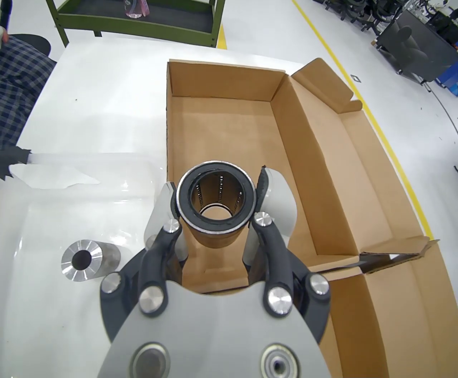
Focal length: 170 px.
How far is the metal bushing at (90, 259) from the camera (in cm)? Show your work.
Actual size ≈ 3.5 cm
Edges: (90, 240), (90, 279)
Size in pixels = 279 - 240 = 39 px
Distance from the camera = focal length · actual size / size in pixels = 170 · 3.5 / 39 = 15.3 cm
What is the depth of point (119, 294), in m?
0.06
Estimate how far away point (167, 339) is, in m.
0.05
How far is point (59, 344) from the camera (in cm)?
16.0
